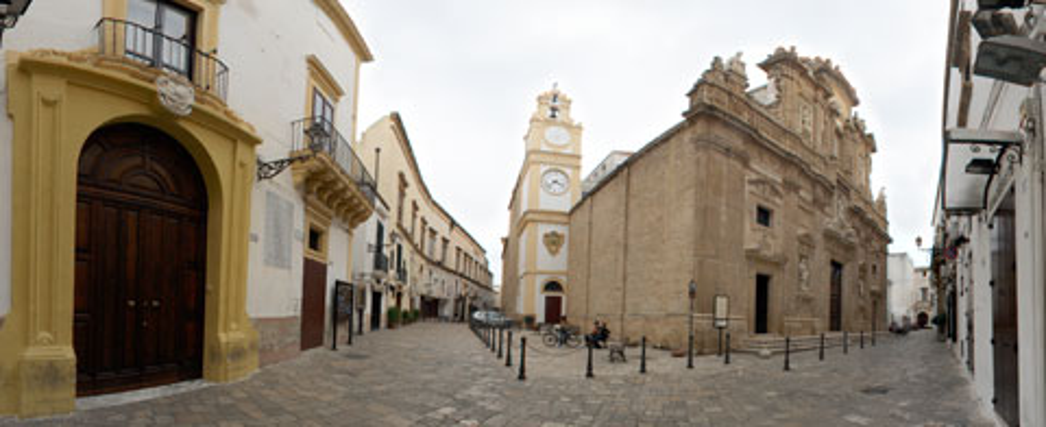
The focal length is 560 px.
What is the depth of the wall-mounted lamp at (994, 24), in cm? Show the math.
Endpoints: (972, 25), (1015, 19)
Actual size ≈ 29.4 cm
Apparent size = √((1015 − 972)² + (25 − 19)²) = 43 px
Depth = focal length × actual size / apparent size = 560 × 29.4 / 43 = 382.9 cm
